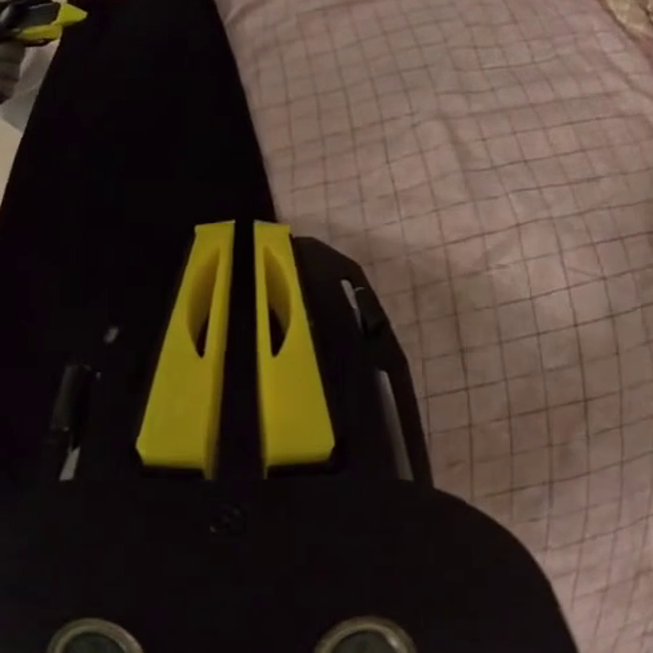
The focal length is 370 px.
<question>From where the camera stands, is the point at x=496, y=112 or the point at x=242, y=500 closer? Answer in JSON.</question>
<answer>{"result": "point at x=242, y=500"}</answer>
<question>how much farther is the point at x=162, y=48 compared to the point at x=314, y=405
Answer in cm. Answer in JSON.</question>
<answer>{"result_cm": 20.9}</answer>
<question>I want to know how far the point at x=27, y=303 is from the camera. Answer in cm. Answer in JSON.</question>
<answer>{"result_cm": 26.6}</answer>
